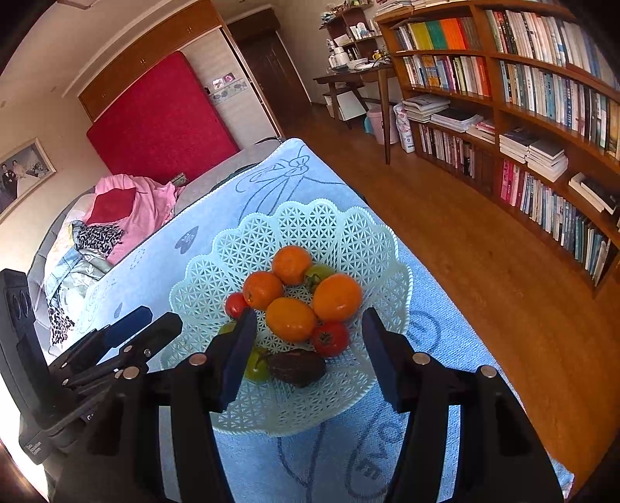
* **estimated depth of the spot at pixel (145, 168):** 2557 mm
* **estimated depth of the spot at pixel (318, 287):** 191 mm
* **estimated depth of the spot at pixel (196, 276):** 235 mm
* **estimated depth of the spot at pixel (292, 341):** 182 mm
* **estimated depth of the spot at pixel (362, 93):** 2292 mm
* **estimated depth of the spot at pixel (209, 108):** 2391 mm
